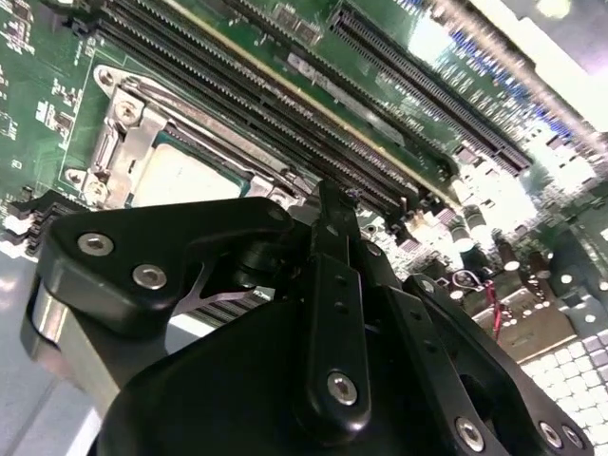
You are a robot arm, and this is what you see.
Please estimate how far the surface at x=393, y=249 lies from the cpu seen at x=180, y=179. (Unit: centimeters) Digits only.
10.4
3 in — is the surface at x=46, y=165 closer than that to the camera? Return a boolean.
False
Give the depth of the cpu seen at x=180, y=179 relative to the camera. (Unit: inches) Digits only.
6.3
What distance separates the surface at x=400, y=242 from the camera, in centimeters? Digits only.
15.6
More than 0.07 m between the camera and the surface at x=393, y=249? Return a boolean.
True
